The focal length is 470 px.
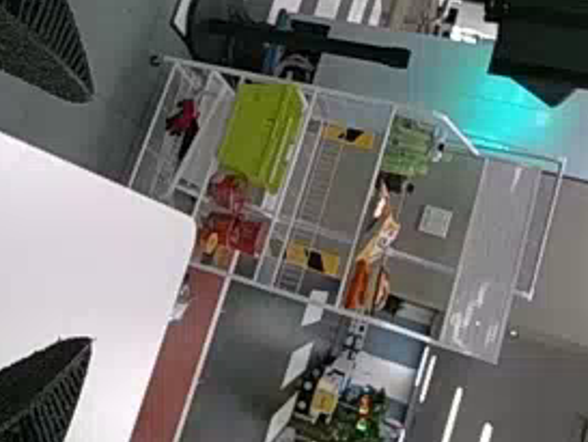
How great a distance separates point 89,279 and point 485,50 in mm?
2313

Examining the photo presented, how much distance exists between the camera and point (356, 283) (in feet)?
4.801

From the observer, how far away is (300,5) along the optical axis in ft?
9.362

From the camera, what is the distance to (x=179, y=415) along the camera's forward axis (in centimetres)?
296.2

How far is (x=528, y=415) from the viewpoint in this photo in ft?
15.888

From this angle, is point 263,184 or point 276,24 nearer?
point 263,184

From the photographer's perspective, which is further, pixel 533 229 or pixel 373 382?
pixel 373 382

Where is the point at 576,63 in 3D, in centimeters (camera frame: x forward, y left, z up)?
(153.9, -91.9, 51.3)

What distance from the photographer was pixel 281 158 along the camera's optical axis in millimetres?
1685

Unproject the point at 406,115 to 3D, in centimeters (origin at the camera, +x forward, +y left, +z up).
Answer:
(157.3, -37.4, 35.4)

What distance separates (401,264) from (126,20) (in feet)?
5.023

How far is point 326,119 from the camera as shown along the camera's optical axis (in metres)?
2.243

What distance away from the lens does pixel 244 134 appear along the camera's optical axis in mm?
1604

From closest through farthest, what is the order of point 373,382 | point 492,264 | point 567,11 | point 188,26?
point 567,11 → point 492,264 → point 188,26 → point 373,382

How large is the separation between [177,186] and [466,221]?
1.275 metres

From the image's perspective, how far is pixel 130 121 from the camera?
66.09 inches

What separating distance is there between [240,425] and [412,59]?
3.957 metres

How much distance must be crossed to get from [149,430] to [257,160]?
2.009m

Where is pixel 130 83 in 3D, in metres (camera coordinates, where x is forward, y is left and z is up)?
(1.620, 0.578, 0.487)

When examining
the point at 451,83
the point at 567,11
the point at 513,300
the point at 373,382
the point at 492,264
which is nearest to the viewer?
the point at 567,11

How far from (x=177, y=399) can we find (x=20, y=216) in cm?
289.9

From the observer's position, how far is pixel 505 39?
158.2cm

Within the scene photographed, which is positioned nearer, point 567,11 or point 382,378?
point 567,11
